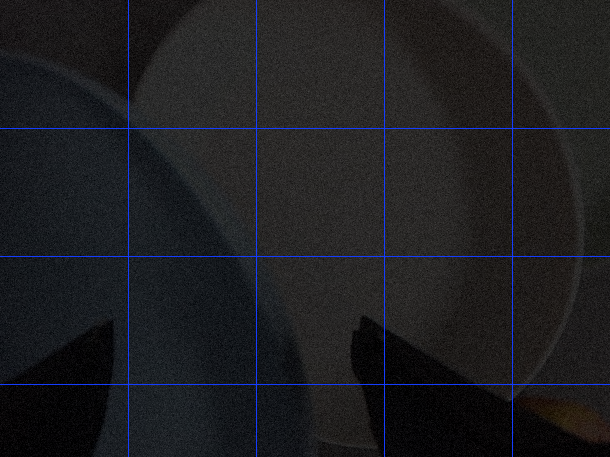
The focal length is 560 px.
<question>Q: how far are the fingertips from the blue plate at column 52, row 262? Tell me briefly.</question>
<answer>102 millimeters, roughly.</answer>
